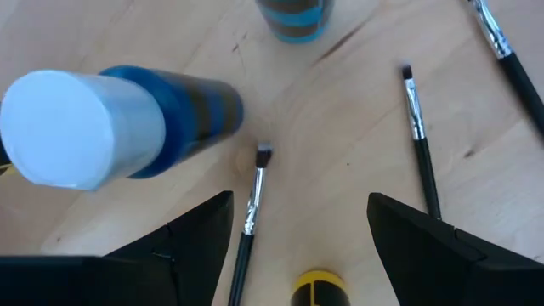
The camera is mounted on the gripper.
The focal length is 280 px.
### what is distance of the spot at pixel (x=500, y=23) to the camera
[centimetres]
~12.9 cm

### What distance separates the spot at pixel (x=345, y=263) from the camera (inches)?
~6.5 in

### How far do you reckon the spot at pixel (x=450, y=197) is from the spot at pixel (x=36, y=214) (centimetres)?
~25.8 cm

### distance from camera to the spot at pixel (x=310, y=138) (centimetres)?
~15.1 cm

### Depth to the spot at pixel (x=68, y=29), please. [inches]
~6.1 in

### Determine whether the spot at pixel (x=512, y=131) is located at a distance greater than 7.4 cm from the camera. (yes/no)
Yes

